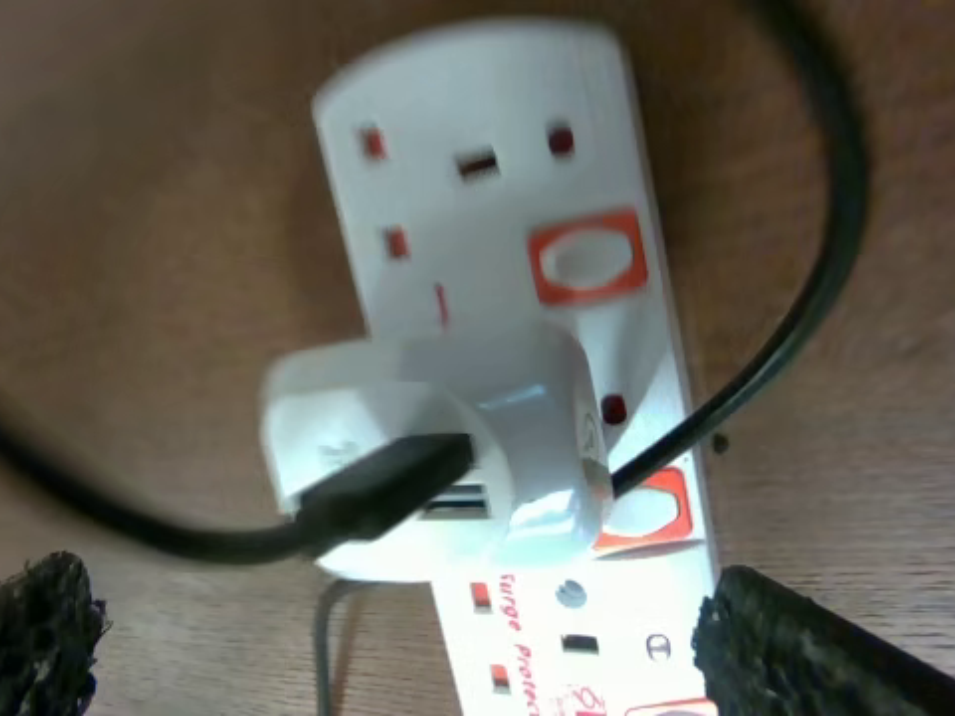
<question>How far must you still advance to be level with the white adapter @ (x=494, y=384)? [millimeters] No need to be exact. Tell me briefly.</question>
<answer>About 25 millimeters.</answer>
<question>Where do I need to move, side to side and up and down, to be pointing at the white adapter @ (x=494, y=384)? [millimeters] No need to be exact. Tell me briefly.</question>
<answer>15 millimeters to the right and 22 millimeters up.</answer>
